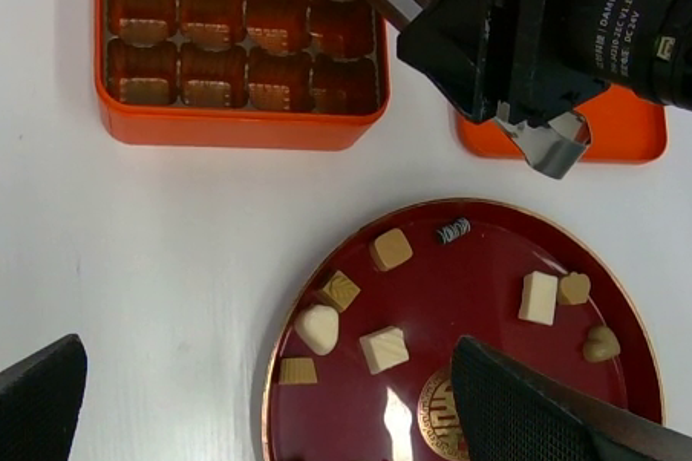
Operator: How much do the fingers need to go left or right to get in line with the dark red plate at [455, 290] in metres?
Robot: right by 0.132
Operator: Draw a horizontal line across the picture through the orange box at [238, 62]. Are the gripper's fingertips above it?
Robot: no
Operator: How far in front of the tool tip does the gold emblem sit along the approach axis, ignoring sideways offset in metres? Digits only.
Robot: 0.106
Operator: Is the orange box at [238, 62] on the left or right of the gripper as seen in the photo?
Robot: left
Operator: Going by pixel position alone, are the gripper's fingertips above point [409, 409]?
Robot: yes
